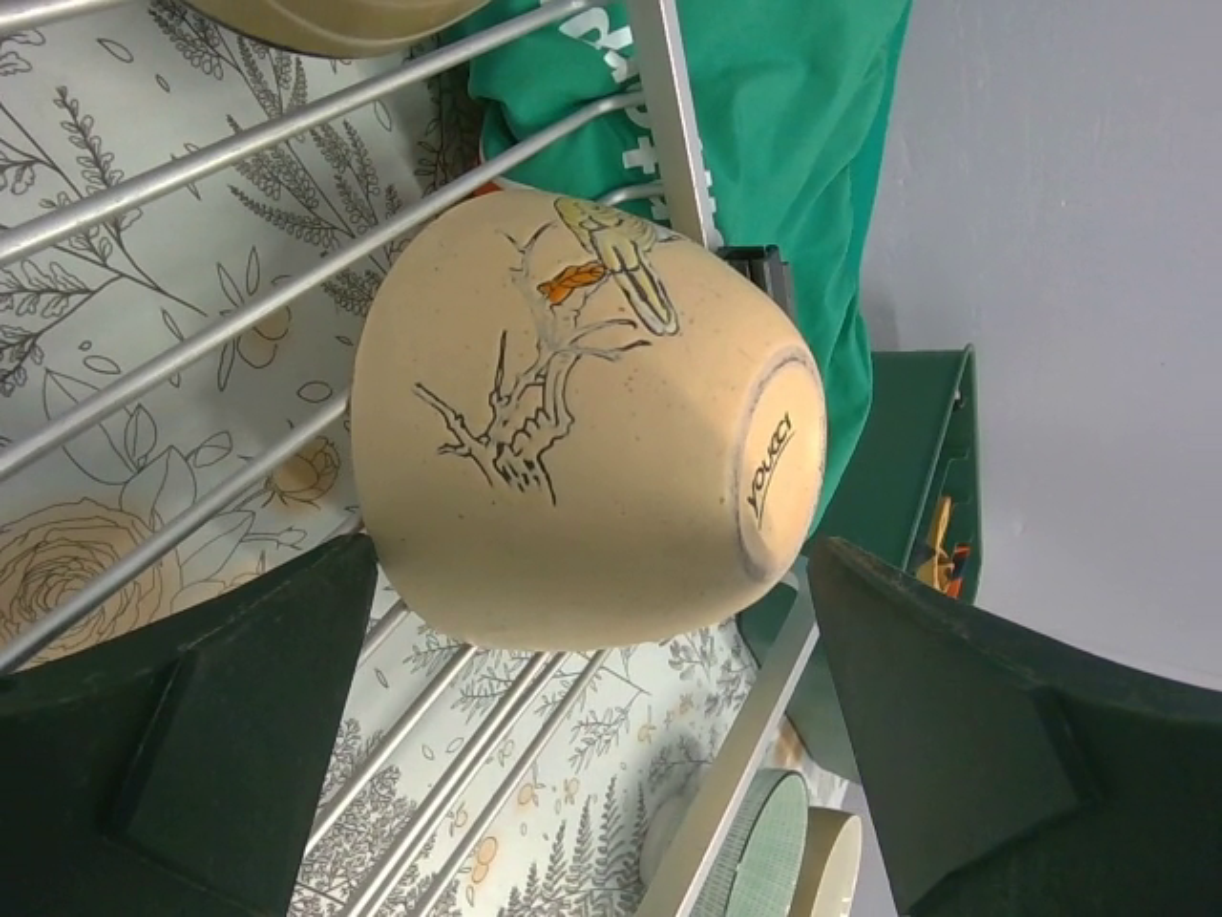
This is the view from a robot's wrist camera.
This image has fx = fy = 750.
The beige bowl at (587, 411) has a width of 3 inches.
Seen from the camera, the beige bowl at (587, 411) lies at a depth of 5 inches.
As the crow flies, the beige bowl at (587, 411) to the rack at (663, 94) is 4 inches.
